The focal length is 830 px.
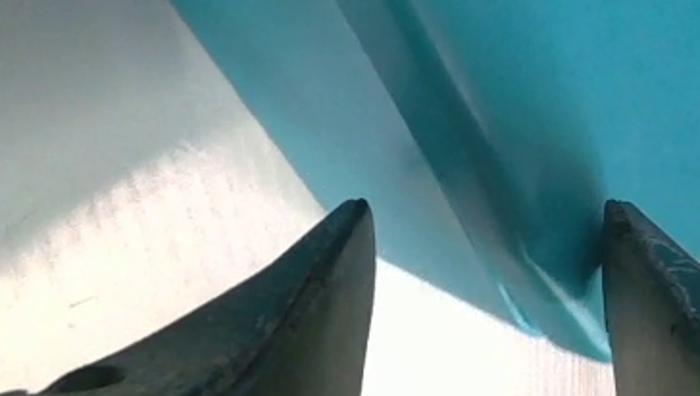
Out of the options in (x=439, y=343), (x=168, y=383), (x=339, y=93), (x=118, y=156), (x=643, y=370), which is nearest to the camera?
(x=168, y=383)

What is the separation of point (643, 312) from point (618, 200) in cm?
4.4

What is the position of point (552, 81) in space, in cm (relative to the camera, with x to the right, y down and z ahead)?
(3.1, -1.8, 12.1)

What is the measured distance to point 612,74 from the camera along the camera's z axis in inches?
5.18

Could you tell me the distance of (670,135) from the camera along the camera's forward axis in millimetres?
149

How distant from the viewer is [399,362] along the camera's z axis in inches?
8.94

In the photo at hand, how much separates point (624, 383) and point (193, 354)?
61mm

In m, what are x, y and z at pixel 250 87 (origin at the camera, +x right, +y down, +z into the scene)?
(-0.017, -0.020, 0.155)

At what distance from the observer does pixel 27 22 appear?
13.5 centimetres

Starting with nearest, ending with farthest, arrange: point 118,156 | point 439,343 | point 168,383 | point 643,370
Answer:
point 168,383, point 643,370, point 118,156, point 439,343

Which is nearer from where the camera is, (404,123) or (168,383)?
(168,383)

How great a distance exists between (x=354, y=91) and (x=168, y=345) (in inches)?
1.87

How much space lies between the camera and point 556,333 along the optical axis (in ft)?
0.472

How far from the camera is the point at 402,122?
0.117 m

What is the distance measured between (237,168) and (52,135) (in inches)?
1.46

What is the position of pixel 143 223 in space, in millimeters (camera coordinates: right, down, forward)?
(-37, 4, 161)

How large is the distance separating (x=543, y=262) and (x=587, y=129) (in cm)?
2.3

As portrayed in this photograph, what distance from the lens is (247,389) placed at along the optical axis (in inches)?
2.91

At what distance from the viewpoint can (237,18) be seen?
13.3 cm

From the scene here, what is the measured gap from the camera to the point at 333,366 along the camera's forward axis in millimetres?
109

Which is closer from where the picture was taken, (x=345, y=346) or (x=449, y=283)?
(x=345, y=346)

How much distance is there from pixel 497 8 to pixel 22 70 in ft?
0.248

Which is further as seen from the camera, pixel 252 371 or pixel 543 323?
pixel 543 323
